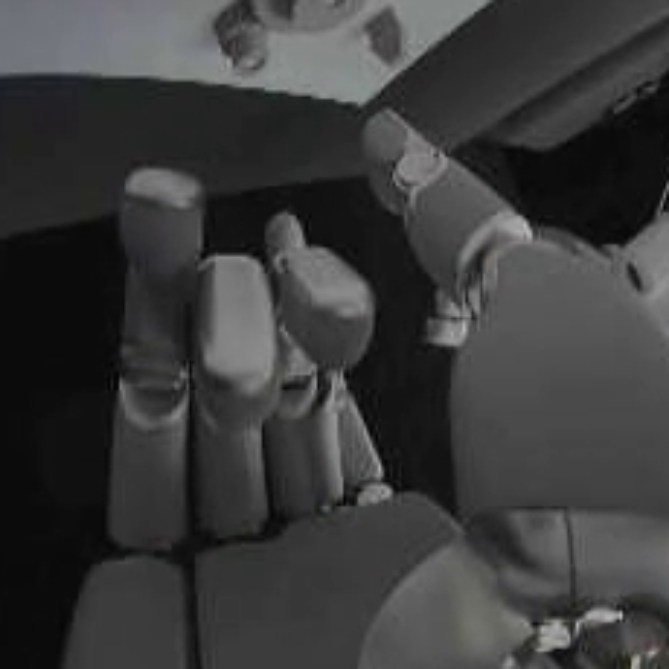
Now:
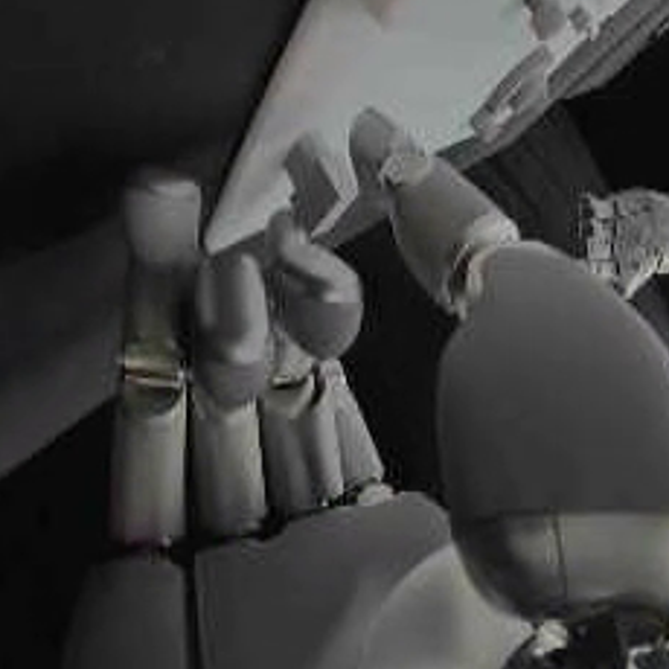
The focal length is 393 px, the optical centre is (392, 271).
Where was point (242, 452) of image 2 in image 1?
moved
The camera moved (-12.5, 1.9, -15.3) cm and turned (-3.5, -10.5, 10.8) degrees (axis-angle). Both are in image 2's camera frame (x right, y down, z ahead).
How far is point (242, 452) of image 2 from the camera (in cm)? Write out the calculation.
Same point in image 1: it moved, so can't triangulate
Depth ≈ 8.9 cm
